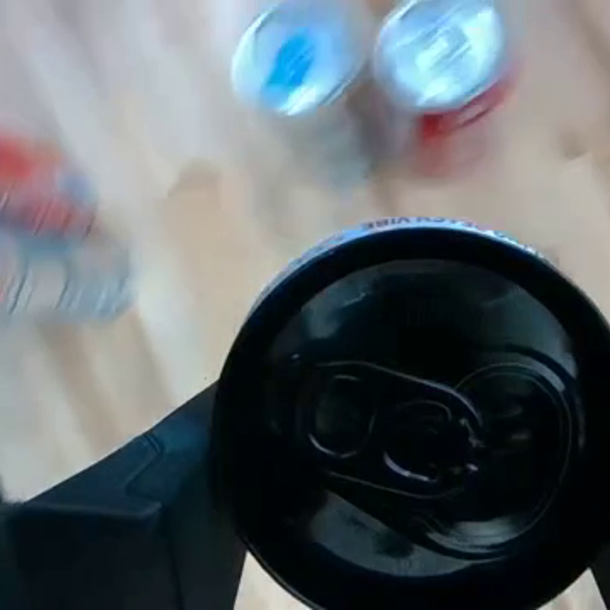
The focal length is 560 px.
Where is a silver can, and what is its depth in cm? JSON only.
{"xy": [443, 61], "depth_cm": 23.8}
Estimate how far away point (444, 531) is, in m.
0.073
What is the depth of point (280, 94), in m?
0.233
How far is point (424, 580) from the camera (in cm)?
7.3
